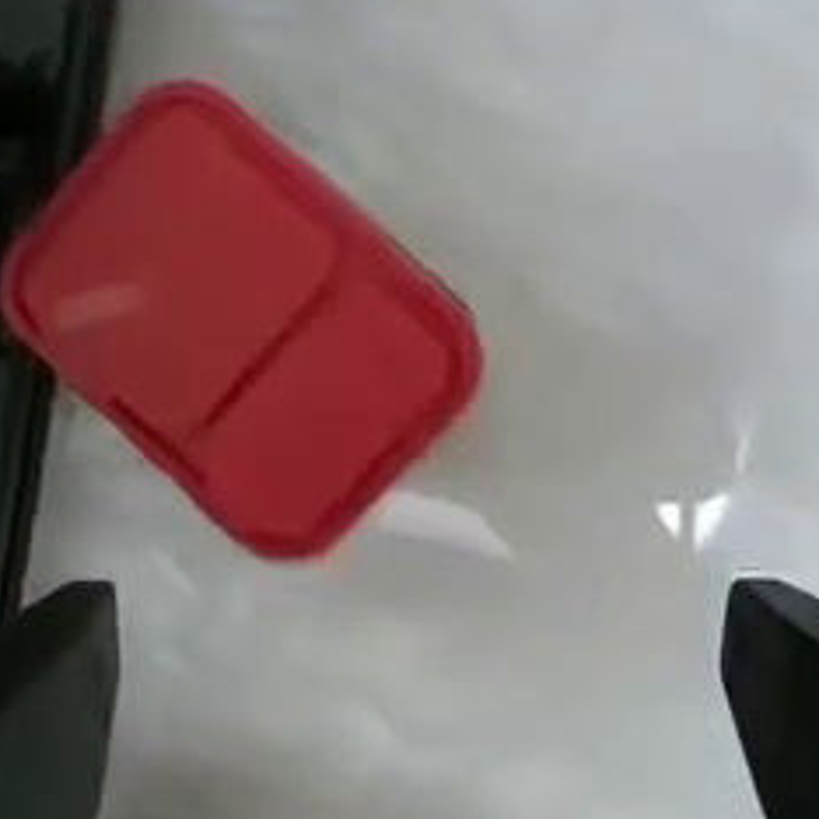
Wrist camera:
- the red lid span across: 0.06 m
